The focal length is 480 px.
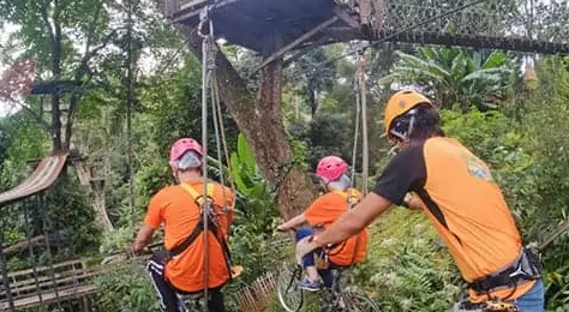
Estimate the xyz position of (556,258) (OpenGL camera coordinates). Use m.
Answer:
(2.32, -0.89, -4.43)

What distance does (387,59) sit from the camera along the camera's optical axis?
58.0ft

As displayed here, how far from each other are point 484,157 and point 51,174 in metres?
6.88

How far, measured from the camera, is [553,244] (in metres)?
4.47

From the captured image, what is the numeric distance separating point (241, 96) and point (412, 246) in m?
3.19

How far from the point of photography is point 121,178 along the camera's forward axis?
1975 cm

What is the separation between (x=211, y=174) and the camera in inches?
441

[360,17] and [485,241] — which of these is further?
[360,17]

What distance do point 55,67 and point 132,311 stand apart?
9.40m

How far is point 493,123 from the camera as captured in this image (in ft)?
28.2

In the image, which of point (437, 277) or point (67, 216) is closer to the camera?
point (437, 277)

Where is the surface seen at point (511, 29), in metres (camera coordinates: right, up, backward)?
(4.57, 2.56, -10.44)

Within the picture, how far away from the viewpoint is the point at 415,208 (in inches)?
104

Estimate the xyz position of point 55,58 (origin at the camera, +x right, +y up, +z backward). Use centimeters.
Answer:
(-755, 324, -1534)

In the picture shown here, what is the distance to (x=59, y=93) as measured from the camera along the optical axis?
14806mm

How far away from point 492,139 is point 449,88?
16.9ft

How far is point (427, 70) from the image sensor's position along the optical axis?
12503 millimetres

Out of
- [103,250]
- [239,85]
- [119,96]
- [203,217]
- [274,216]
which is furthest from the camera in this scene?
[119,96]

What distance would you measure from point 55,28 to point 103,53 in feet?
5.69

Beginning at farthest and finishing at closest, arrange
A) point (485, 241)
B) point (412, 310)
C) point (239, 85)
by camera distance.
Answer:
1. point (239, 85)
2. point (412, 310)
3. point (485, 241)

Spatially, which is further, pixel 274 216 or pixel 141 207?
pixel 141 207

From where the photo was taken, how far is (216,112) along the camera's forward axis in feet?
12.0

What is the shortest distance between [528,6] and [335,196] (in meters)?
9.02
